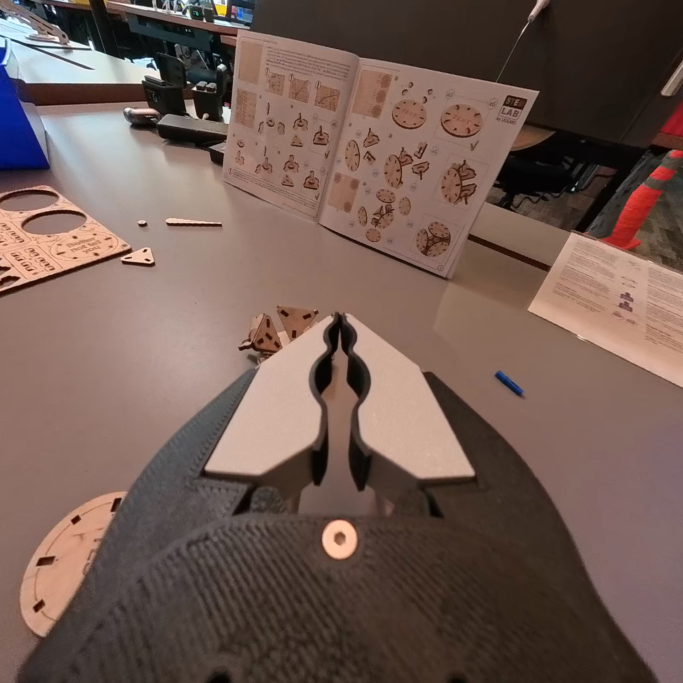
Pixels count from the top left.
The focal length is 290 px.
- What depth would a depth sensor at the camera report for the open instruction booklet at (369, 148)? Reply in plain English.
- Relative to the camera, the open instruction booklet at (369, 148) sits at a depth of 13 inches.
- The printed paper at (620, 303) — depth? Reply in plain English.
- The distance from the camera to the printed paper at (620, 303) comes out to 14 inches.
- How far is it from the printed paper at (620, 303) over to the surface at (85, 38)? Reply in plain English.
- The printed paper at (620, 303) and the surface at (85, 38) sit about 194 inches from each other.
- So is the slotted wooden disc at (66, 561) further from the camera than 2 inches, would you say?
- yes
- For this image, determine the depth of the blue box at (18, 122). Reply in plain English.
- The distance between the lens and the blue box at (18, 122) is 13 inches.
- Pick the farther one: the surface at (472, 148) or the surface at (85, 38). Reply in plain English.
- Comparing how far the surface at (472, 148) and the surface at (85, 38) are from the camera, the farther is the surface at (85, 38).
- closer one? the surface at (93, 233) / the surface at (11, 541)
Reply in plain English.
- Of the surface at (93, 233) and the surface at (11, 541), the one in front from the camera's view is the surface at (11, 541).
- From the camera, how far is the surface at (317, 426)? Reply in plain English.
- By my estimate, the surface at (317, 426) is 3 inches from the camera.
